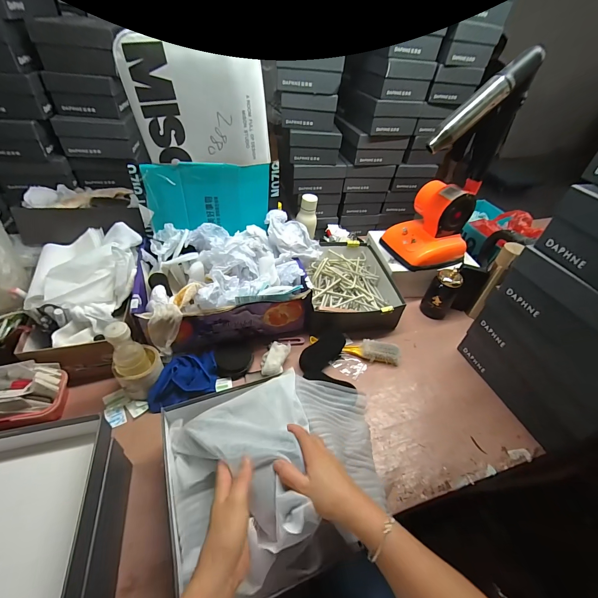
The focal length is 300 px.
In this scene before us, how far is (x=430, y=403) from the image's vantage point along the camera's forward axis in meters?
0.697

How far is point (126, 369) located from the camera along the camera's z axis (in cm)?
59.8

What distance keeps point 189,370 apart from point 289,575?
0.401 metres

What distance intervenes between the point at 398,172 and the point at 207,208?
2.201ft

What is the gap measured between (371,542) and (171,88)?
0.837 meters

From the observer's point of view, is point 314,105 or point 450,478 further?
point 314,105

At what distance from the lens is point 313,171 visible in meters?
0.984

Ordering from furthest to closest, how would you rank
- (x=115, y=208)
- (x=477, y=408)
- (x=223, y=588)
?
1. (x=115, y=208)
2. (x=477, y=408)
3. (x=223, y=588)

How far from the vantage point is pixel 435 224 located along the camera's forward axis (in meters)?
0.851

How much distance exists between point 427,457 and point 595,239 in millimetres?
482

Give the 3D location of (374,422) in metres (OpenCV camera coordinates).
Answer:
(0.163, 0.268, 0.652)

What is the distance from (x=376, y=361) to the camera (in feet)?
2.498

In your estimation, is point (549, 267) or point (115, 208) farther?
point (115, 208)

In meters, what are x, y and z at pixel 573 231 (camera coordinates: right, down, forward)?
(0.450, -0.111, 0.495)

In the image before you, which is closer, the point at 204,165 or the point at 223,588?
the point at 223,588

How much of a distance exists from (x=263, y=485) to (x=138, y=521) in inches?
10.75

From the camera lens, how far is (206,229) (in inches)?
30.42

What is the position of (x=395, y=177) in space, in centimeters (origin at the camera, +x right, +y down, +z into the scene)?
(34.0, -42.8, 106.3)

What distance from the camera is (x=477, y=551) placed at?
1.012 m

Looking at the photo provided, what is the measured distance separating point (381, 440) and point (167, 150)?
799 mm

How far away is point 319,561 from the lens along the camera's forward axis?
16.95 inches

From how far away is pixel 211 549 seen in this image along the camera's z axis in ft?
1.034

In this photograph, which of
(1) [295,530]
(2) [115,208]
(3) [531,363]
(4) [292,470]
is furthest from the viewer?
(2) [115,208]
